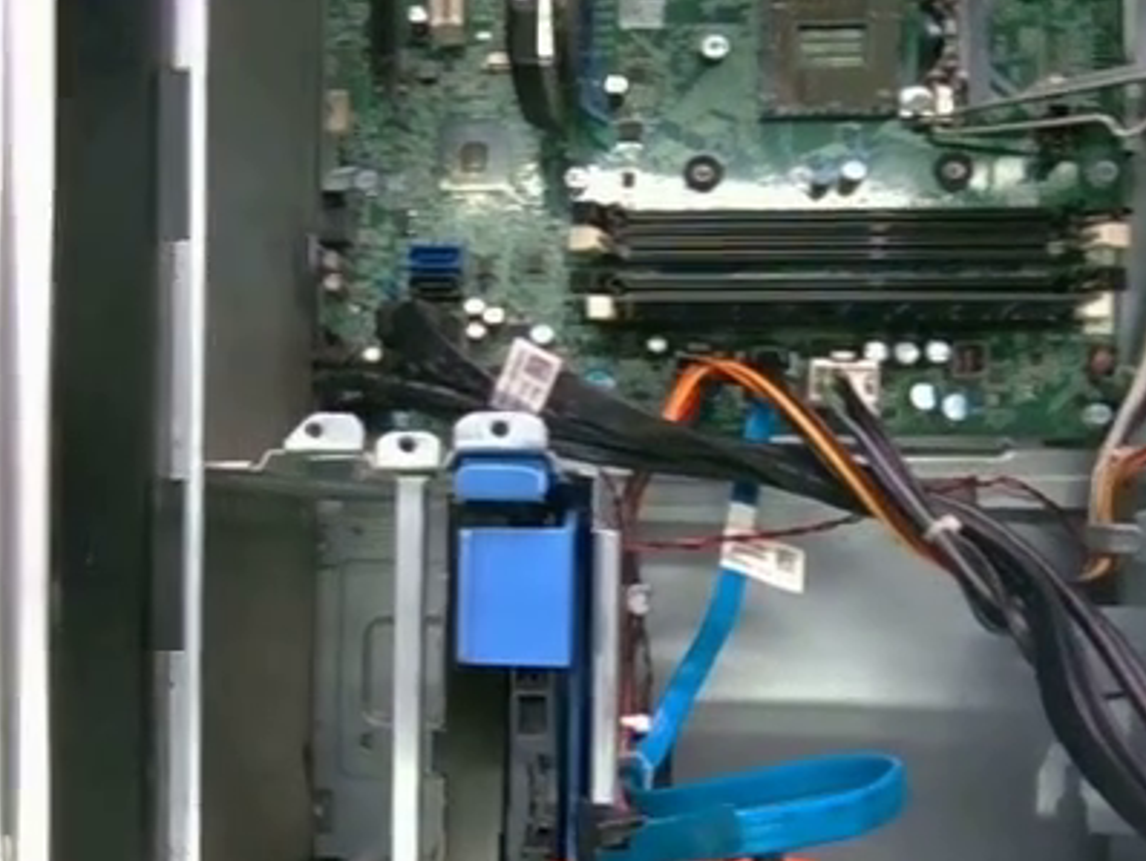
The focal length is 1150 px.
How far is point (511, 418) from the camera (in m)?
0.217
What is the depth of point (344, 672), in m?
0.378
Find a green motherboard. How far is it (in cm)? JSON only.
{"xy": [747, 154], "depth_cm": 35.1}
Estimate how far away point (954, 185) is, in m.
0.344
